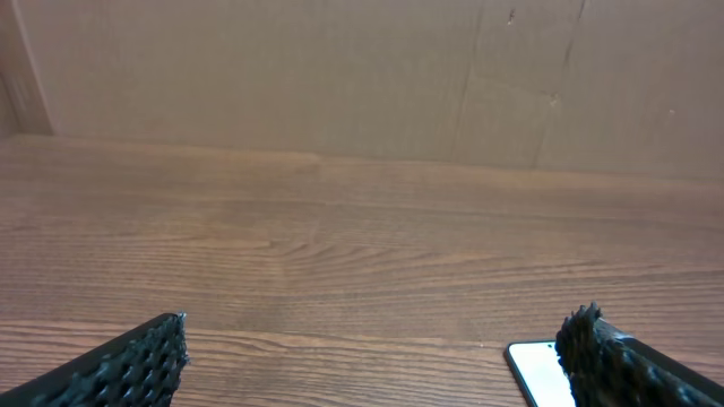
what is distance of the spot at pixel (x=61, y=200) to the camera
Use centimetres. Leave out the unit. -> 44.1
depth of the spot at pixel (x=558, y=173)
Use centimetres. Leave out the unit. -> 62.0
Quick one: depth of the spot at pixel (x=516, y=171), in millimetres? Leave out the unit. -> 617
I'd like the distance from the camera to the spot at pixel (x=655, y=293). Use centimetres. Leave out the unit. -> 37.3
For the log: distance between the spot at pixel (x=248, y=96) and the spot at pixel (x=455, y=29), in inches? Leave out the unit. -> 13.0
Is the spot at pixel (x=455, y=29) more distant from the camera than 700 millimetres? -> No.
